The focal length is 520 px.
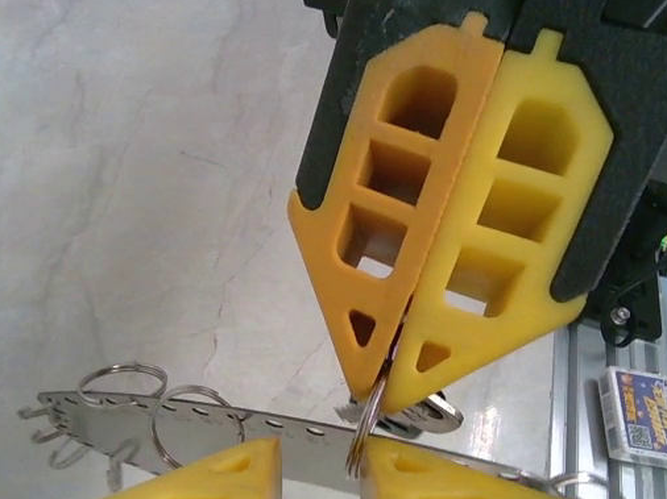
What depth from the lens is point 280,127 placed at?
477mm

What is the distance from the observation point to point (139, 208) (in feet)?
1.319

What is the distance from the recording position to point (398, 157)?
3.35 inches

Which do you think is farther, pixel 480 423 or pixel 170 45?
pixel 170 45

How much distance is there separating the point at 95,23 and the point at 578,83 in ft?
1.848

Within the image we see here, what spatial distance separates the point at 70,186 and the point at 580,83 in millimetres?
409

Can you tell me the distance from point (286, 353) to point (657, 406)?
252mm

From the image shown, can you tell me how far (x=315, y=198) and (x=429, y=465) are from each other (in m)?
0.046

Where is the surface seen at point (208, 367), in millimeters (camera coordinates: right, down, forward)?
(-83, 79, 338)

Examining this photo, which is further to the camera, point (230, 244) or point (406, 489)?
point (230, 244)

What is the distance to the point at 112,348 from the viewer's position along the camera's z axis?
33.6 cm

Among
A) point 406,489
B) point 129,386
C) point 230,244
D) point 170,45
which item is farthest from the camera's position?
point 170,45

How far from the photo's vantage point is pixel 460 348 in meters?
0.084

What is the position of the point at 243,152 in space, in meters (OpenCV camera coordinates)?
(-0.079, -0.085, 0.453)

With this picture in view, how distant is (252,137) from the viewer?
464mm

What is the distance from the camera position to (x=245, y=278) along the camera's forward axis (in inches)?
15.01

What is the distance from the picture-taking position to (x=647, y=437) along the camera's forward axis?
0.334 meters
